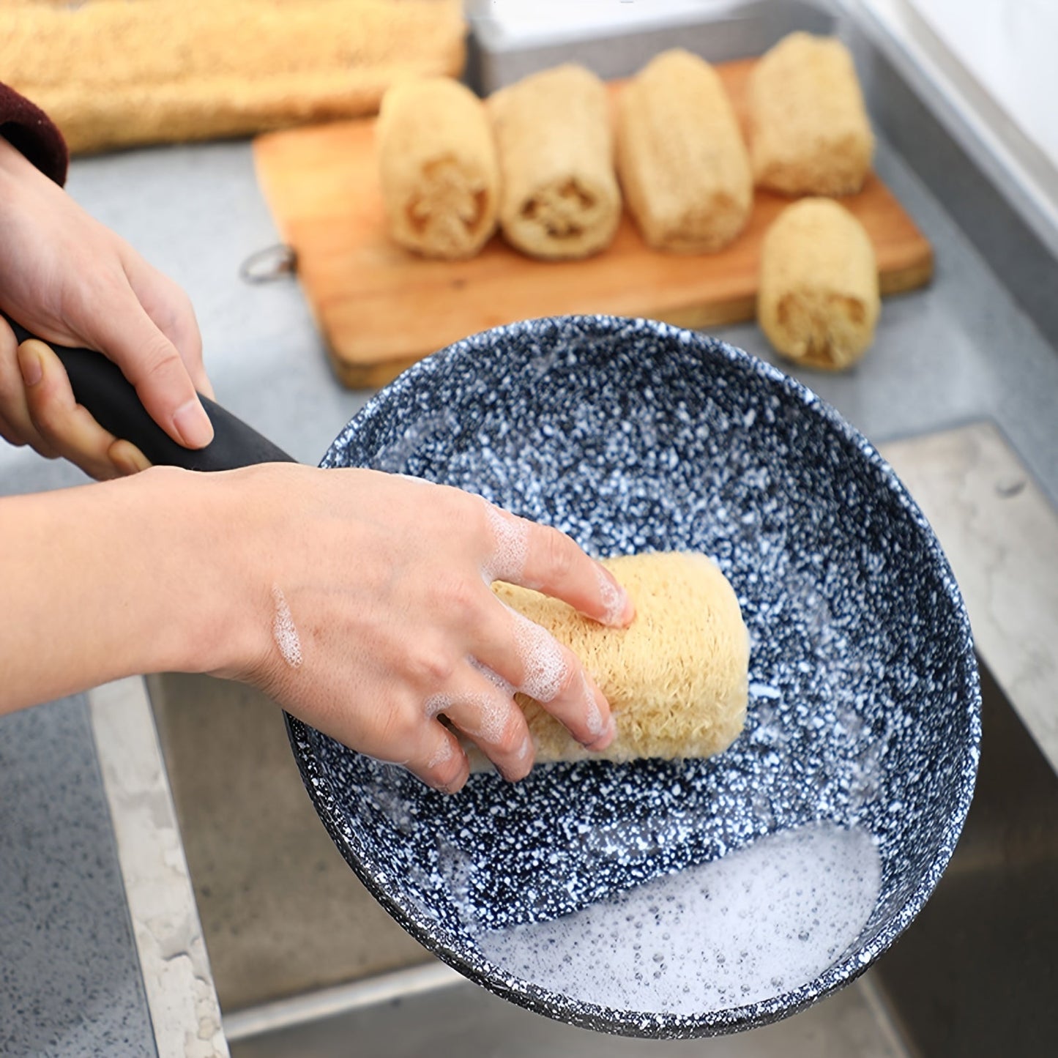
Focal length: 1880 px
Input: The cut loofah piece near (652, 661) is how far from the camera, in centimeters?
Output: approximately 67.2 cm
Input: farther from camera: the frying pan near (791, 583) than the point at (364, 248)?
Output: no
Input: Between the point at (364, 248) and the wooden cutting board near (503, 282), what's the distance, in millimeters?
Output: approximately 74 mm
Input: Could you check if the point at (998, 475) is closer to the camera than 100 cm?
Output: yes
